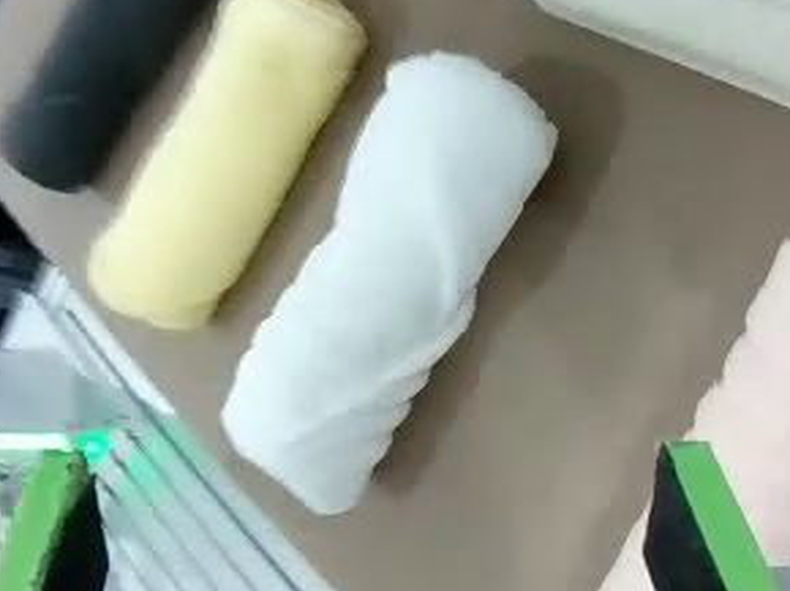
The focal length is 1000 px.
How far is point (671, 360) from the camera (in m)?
0.403
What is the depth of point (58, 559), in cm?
11.3
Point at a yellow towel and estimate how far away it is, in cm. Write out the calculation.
Location: (213, 181)
Endpoints: (170, 119), (291, 183)
Apparent size = sqrt((291 - 170)^2 + (183 - 119)^2) = 137 px
Actual size: about 7.6 cm
Depth = focal length * actual size / apparent size = 1000 * 7.6 / 137 = 55.5 cm
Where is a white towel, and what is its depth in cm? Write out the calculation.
Location: (450, 159)
Endpoints: (283, 482), (492, 72)
Apparent size = sqrt((492 - 283)^2 + (482 - 72)^2) = 460 px
Actual size: about 20.4 cm
Depth = focal length * actual size / apparent size = 1000 * 20.4 / 460 = 44.3 cm
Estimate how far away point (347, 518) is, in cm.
49.6
